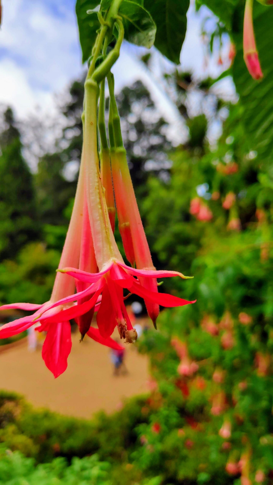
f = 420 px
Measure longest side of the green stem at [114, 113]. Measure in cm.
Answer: 2.6 centimeters.
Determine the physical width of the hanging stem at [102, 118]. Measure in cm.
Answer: 0.2 centimeters.
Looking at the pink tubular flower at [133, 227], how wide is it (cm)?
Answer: 0.7 centimeters.
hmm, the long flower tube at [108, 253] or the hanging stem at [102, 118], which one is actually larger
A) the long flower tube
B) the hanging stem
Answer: A) the long flower tube
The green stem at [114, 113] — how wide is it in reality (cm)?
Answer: 0.2 centimeters.
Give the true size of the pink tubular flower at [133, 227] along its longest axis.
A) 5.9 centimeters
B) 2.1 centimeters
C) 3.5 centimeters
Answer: A) 5.9 centimeters
